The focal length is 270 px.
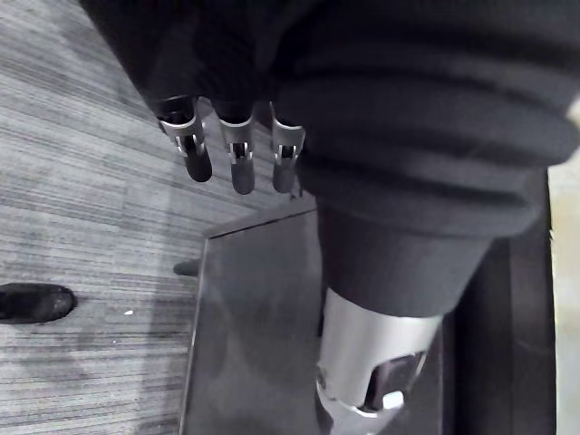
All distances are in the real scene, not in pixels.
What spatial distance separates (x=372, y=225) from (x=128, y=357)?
2.217 ft

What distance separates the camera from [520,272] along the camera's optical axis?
118mm

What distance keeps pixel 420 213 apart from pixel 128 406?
0.724 m

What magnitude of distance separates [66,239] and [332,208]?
63.4cm

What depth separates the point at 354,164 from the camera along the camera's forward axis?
67 millimetres

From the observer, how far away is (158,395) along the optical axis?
1.948 ft

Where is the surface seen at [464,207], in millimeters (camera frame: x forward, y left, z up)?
(63, -39, 5)

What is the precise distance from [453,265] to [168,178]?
0.676 metres

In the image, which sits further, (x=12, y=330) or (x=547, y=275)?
(x=12, y=330)

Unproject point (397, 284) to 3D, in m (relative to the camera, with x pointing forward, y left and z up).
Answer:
(0.078, -0.029, -0.016)

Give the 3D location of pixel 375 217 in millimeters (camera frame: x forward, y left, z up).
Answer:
(68, -20, 3)

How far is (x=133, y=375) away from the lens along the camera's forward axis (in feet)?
1.869

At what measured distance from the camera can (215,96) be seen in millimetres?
61

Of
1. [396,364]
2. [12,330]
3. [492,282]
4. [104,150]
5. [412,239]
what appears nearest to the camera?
[412,239]

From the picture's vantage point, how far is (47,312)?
0.479 metres

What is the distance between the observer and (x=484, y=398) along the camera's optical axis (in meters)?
0.118

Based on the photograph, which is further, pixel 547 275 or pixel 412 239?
pixel 547 275

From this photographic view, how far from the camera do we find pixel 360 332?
9.0cm

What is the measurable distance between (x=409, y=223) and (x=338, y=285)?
3.4 centimetres

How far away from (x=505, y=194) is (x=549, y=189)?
0.080 meters

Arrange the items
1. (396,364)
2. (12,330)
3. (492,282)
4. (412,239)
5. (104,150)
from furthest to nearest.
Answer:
1. (104,150)
2. (12,330)
3. (492,282)
4. (396,364)
5. (412,239)

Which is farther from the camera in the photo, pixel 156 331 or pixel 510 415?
pixel 156 331

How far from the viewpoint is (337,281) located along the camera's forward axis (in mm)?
89
